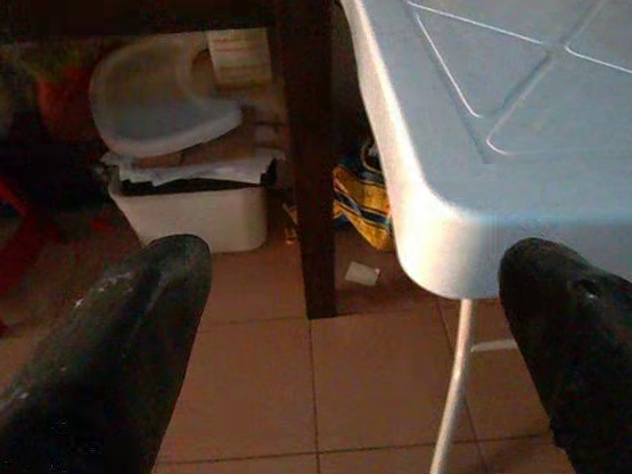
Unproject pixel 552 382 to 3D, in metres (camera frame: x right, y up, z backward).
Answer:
(0.041, -0.025, -0.079)

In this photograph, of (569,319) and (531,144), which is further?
(531,144)

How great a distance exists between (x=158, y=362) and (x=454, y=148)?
0.156 metres

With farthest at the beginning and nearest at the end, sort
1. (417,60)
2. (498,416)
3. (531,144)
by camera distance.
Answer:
1. (498,416)
2. (417,60)
3. (531,144)

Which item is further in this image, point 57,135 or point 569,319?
point 57,135

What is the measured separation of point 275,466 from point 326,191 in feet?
1.553

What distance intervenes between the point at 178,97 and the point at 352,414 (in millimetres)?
751

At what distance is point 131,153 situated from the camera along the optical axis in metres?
0.931

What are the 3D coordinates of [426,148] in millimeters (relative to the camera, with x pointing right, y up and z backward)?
(47, 37, -194)

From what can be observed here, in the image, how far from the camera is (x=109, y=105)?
101.3 cm

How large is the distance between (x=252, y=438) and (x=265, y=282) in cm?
32.6

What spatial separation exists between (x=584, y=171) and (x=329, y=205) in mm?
585

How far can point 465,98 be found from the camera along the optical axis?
0.217 meters

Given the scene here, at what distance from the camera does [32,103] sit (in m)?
1.095

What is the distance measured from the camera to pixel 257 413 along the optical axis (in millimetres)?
849

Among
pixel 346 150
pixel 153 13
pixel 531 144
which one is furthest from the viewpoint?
pixel 346 150

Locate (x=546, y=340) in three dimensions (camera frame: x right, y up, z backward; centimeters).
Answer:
(4.0, -1.8, -8.0)

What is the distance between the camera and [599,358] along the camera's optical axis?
6.6 centimetres

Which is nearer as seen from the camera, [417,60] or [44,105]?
[417,60]

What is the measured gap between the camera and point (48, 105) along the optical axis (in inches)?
41.85

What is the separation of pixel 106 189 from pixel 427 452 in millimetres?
955

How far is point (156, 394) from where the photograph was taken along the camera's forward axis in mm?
74

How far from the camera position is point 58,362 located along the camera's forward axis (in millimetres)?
61
